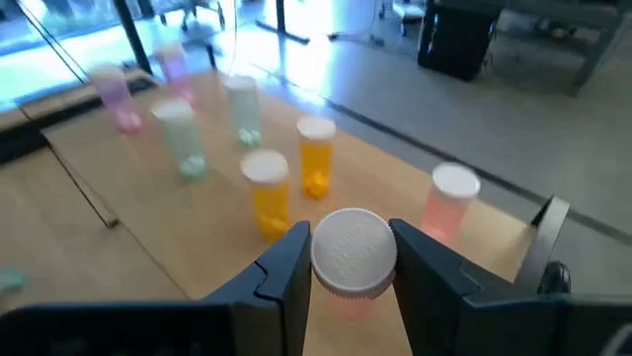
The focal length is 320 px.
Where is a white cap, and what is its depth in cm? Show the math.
Location: (354, 247)
Edge pixels: (354, 208), (354, 297)
Apparent span = 297 - 208 = 89 px
Real span ≈ 2.6 cm
Distance from the camera = focal length · real span / apparent span = 320 · 2.6 / 89 = 9.3 cm
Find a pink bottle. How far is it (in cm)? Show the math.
Location: (106, 75)
Edge pixels: (104, 106), (128, 92)
Apparent span = √((128 - 104)² + (106 - 92)²) = 28 px
Real span ≈ 2.6 cm
Distance from the camera = focal length · real span / apparent span = 320 · 2.6 / 28 = 29.7 cm
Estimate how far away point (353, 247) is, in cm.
9.4
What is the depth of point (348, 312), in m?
0.19
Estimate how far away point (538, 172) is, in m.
1.75
